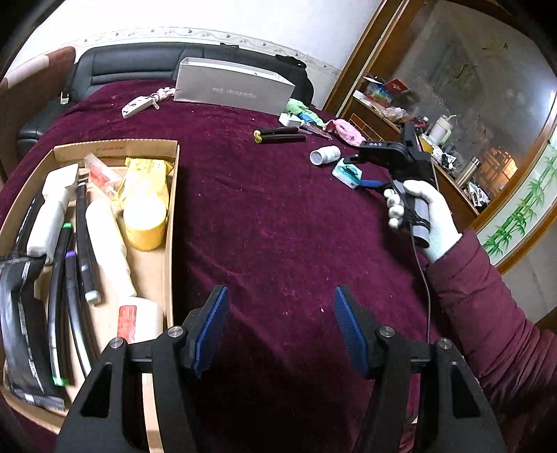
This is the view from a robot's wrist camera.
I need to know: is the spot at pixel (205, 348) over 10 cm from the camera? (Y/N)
N
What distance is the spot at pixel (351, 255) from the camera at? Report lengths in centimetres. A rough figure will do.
27
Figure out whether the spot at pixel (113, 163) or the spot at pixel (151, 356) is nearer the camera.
spot at pixel (151, 356)
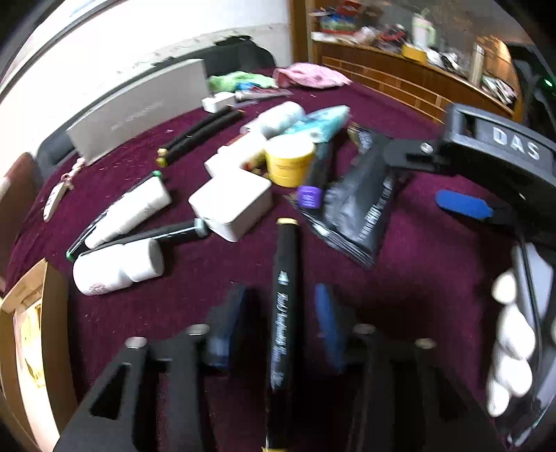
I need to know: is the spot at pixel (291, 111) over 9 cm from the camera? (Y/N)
Y
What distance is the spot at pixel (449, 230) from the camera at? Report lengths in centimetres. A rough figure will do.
15
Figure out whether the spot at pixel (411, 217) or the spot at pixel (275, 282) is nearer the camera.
spot at pixel (275, 282)
